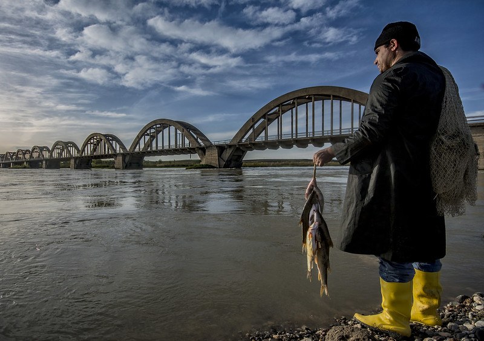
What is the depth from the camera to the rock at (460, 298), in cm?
217.0
